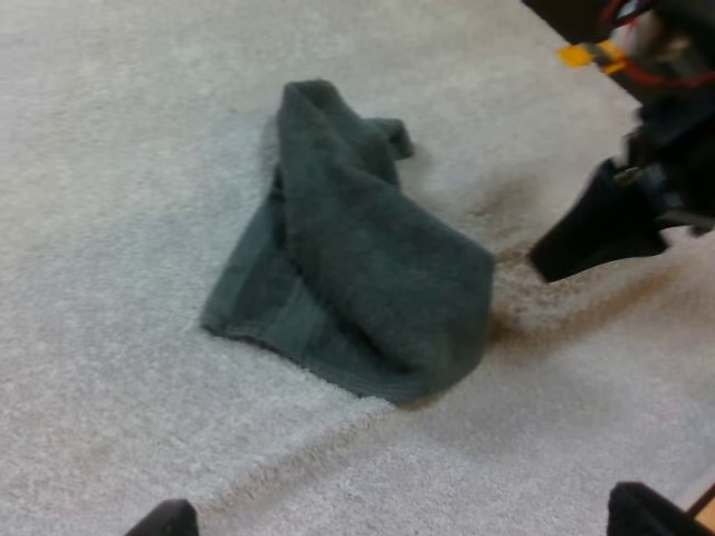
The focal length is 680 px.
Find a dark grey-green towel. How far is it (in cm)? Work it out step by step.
Position in the image: (343, 279)
Edges: (259, 208), (489, 291)
Size in pixels = sqrt((489 - 259)^2 + (291 - 208)^2) = 245 px
Physical size: about 15.6 cm
Distance = focal length * physical size / size in pixels = 680 * 15.6 / 245 = 43.3 cm
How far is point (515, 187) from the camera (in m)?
0.530
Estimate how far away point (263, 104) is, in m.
0.499
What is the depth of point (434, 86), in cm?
57.2
